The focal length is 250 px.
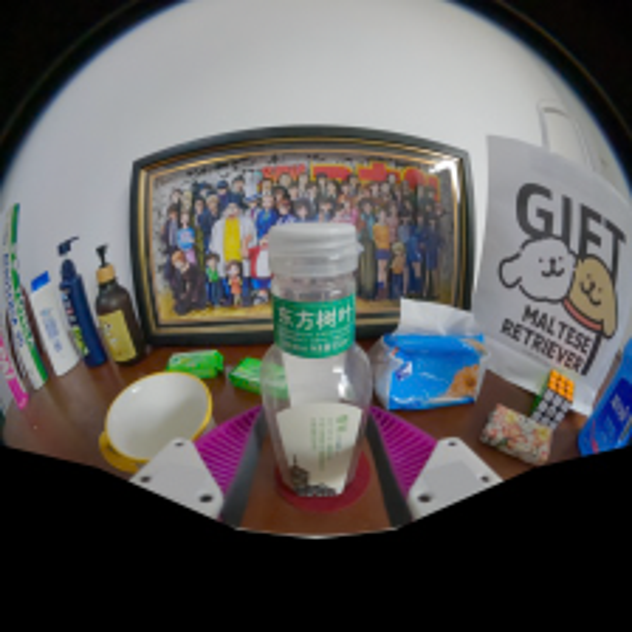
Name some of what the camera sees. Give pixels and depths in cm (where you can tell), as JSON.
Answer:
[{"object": "white carton", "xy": [554, 297]}, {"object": "bottle", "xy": [314, 354], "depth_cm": 10.8}]

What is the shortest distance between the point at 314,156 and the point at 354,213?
0.11 m

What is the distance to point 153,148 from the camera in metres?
0.31

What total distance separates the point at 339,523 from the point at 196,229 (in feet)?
1.36

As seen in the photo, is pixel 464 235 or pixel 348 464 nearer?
pixel 348 464

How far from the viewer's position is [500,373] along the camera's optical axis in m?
0.28

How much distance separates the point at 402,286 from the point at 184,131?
1.617 feet

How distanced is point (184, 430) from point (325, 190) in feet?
1.18

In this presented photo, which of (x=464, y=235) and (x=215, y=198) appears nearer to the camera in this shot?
(x=215, y=198)

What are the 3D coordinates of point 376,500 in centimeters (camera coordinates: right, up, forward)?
(5.0, -15.9, 16.0)

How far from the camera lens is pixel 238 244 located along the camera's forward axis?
1.143 feet

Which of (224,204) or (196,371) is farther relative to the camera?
(224,204)

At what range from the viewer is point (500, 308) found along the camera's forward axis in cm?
27.5

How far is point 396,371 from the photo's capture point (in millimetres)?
242

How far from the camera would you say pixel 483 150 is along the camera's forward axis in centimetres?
34.6

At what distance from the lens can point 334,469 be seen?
136 millimetres

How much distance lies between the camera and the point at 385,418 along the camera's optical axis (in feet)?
0.41

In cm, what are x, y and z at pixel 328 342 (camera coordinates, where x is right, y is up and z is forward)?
(0.5, -1.2, 10.7)
